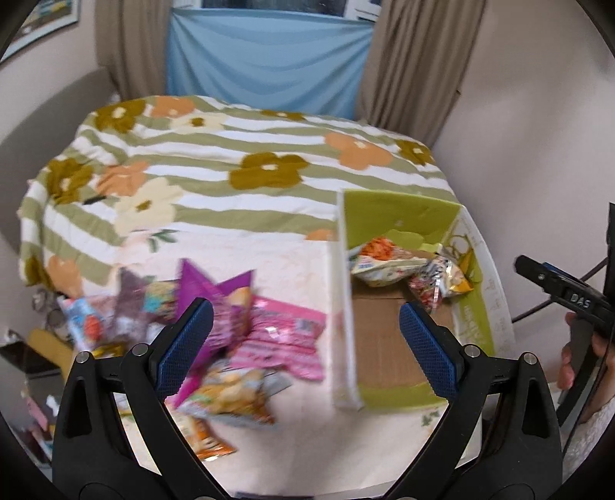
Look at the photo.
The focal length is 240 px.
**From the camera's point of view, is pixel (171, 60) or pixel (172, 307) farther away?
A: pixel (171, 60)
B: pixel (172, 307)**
A

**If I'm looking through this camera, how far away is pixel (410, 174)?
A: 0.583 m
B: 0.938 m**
B

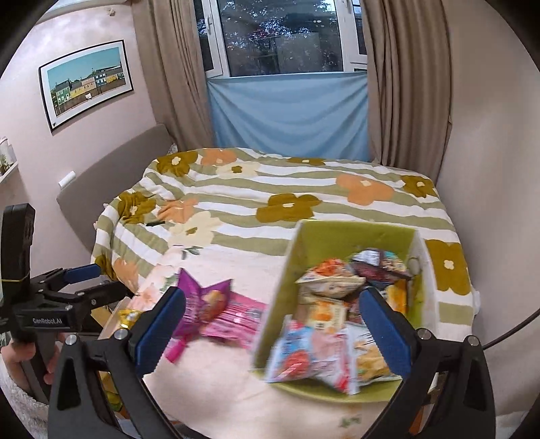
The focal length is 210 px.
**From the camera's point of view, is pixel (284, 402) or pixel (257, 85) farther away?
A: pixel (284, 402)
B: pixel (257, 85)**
B

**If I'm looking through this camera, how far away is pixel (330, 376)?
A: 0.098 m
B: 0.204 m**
B

